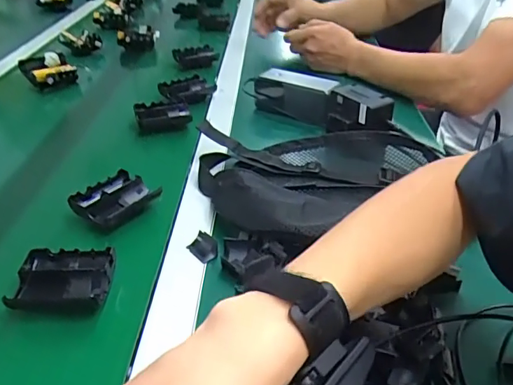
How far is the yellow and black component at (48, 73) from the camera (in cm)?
87.5
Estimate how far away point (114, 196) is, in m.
0.531
